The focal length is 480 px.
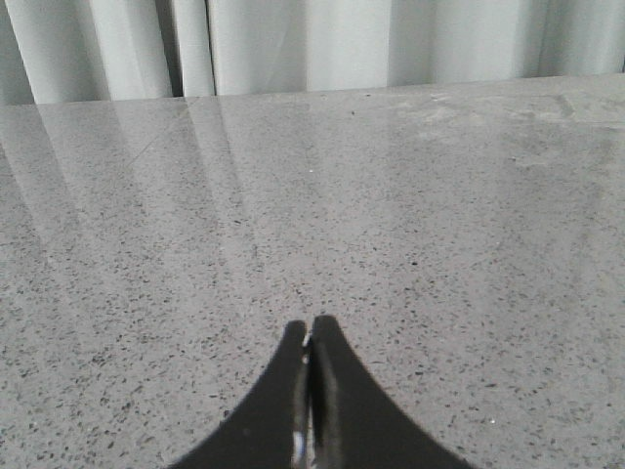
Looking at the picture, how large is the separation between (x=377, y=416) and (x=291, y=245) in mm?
229

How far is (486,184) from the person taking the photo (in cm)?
35.9

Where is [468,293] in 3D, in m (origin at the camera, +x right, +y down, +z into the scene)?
(0.082, 0.036, 0.249)

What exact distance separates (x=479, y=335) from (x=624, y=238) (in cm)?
13.1

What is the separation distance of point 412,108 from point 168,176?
284 mm

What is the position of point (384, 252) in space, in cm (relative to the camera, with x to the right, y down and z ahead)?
(4.5, 1.8, 28.7)

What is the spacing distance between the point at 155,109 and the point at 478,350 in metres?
0.508

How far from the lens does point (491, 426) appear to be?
0.591 feet

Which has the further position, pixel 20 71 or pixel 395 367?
pixel 20 71

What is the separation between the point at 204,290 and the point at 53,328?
3.01 inches

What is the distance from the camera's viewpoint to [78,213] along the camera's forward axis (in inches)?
14.19

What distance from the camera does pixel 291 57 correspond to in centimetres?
63.4

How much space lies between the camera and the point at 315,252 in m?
0.292

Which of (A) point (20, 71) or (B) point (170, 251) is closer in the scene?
(B) point (170, 251)

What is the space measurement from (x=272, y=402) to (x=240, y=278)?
19.9cm

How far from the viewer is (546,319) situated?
0.749ft

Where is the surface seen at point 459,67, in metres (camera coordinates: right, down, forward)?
(0.196, -0.202, 0.631)

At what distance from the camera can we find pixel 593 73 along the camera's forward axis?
2.041 ft

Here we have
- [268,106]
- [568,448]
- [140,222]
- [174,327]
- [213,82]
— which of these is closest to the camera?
[568,448]

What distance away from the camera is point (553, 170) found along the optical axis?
1.220 ft

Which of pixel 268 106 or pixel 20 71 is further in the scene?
pixel 20 71

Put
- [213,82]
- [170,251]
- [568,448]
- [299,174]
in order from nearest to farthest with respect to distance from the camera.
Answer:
[568,448]
[170,251]
[299,174]
[213,82]

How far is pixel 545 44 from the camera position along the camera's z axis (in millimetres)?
632
